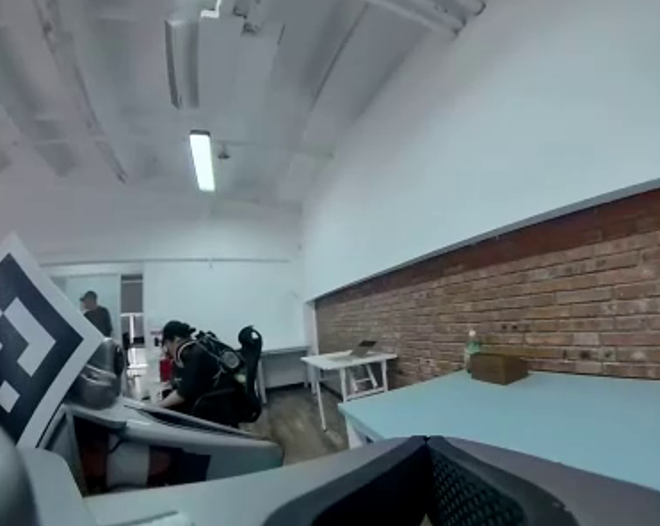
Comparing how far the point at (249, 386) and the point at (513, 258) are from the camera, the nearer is the point at (513, 258).
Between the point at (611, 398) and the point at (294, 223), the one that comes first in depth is the point at (611, 398).
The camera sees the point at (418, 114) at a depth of 163 centimeters.
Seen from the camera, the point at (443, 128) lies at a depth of 138 centimeters.
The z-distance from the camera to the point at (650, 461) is 16 centimeters.
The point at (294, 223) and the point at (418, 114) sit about 332 centimeters from each other.
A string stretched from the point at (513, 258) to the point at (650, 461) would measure 101 centimeters.
